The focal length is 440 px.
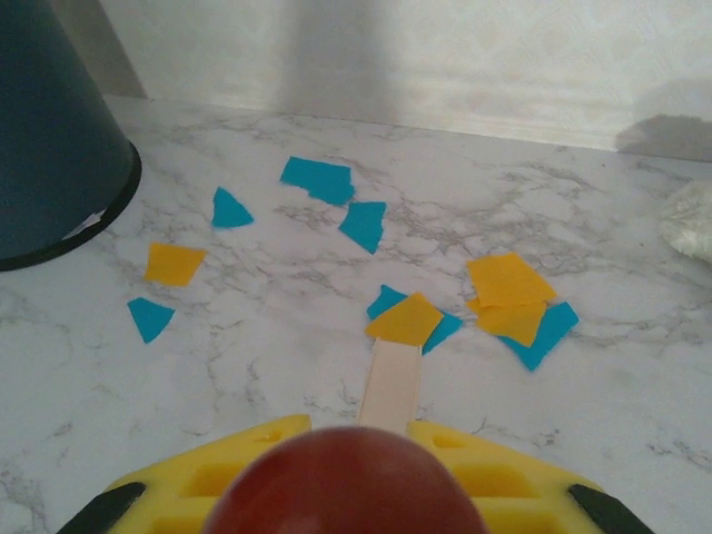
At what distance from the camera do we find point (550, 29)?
419mm

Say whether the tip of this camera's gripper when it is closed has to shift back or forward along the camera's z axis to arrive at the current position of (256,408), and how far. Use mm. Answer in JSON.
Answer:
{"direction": "forward", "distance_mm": 253}

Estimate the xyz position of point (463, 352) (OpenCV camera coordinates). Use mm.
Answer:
(91, 69, 368)

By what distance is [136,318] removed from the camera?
399mm

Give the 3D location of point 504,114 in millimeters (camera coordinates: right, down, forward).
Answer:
(172, -181, 503)

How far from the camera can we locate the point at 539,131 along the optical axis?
511 millimetres

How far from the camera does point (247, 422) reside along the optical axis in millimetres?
340

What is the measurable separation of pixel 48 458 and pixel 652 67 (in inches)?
24.92

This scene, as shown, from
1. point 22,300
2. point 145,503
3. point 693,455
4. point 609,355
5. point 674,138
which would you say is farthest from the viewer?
point 674,138

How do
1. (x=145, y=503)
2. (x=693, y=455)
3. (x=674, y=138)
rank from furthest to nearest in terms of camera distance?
(x=674, y=138) → (x=693, y=455) → (x=145, y=503)

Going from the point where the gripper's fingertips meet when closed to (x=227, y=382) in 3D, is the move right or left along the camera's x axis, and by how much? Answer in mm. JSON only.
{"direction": "left", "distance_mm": 106}

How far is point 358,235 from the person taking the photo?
44.7 centimetres

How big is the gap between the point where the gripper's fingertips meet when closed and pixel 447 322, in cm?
30.2

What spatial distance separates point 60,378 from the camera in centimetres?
36.7

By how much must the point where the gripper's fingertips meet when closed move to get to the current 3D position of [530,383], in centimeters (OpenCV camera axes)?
(13.9, 5.4, 25.7)

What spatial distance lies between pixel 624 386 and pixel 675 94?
12.14 inches

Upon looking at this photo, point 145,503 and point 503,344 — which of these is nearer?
point 145,503

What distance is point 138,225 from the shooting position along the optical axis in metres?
0.467

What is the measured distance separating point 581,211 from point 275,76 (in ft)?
1.263

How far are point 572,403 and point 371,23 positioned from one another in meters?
0.408

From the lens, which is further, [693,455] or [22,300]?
[22,300]

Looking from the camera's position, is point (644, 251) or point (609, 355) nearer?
point (609, 355)

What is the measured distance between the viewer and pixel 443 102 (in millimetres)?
509

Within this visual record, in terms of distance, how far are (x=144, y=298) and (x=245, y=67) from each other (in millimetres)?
307

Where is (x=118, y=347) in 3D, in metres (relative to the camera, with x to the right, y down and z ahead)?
(-0.208, 0.068, 0.382)

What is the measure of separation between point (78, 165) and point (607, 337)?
51.3 centimetres

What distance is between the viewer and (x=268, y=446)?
0.077 m
